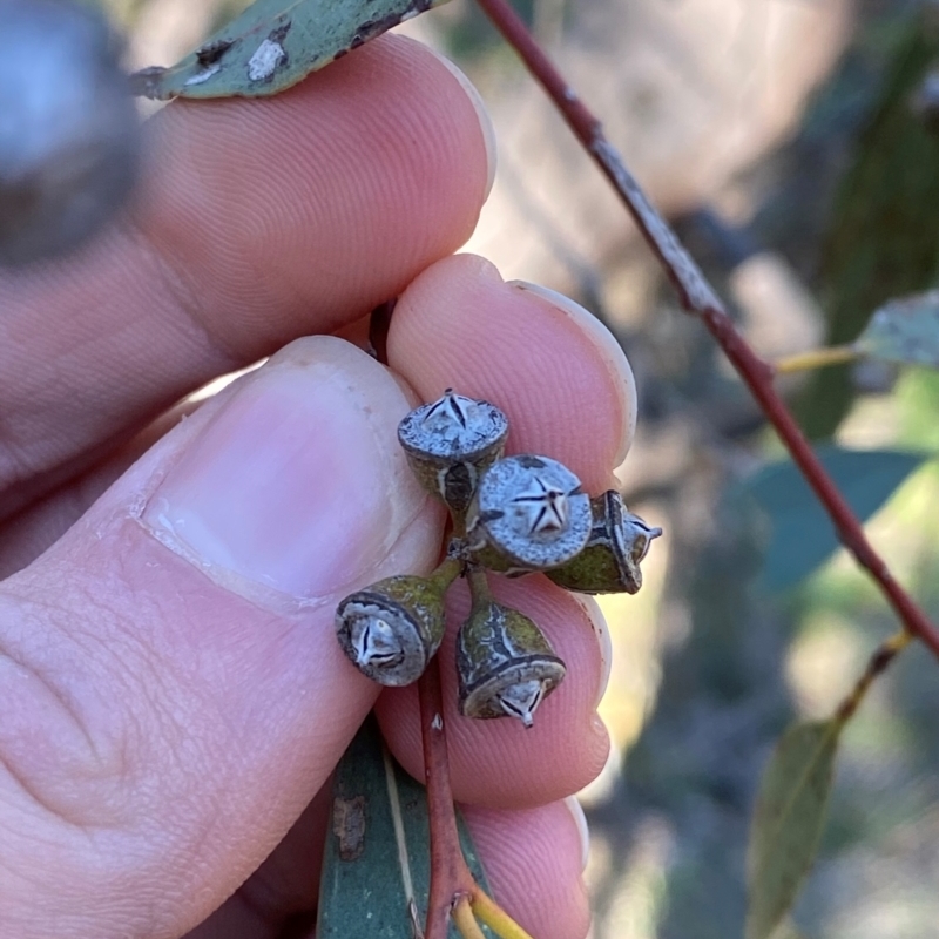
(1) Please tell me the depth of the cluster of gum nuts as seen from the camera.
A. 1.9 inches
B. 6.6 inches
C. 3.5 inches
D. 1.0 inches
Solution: C
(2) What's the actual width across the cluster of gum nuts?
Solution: 0.7 inches
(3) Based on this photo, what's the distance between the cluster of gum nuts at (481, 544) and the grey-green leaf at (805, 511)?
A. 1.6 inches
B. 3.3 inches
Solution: B
